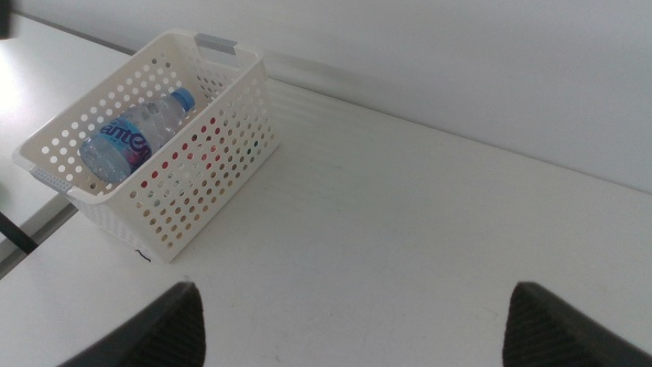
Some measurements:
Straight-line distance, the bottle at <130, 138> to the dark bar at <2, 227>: 190 mm.
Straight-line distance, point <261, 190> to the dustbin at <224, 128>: 107 mm.
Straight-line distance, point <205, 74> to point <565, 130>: 467 mm.
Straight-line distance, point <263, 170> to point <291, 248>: 142 mm.
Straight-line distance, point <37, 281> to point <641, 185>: 714 mm.
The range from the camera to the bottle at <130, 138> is 609 mm.
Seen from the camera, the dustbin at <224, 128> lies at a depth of 581 mm.
